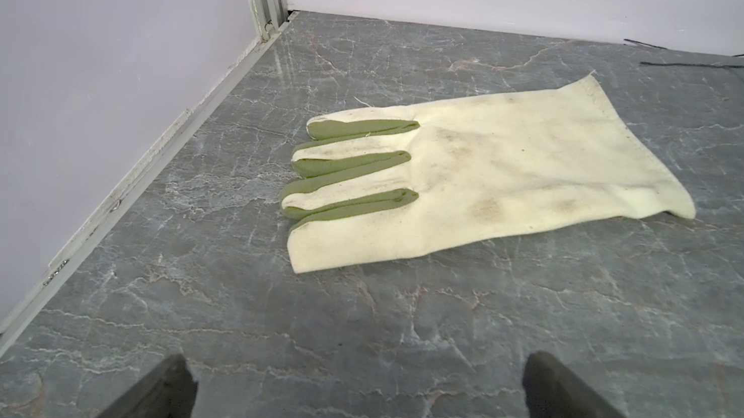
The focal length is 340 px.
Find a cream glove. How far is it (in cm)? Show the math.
Location: (428, 177)
Edge pixels: (280, 197), (644, 146)
Size in pixels = sqrt((644 - 280)^2 + (197 - 146)^2) = 368 px
Real size: about 25.5 cm
Distance = focal length * real size / size in pixels = 340 * 25.5 / 368 = 23.6 cm
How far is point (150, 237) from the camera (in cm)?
22.0
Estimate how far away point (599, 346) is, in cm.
16.5
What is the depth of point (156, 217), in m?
0.23
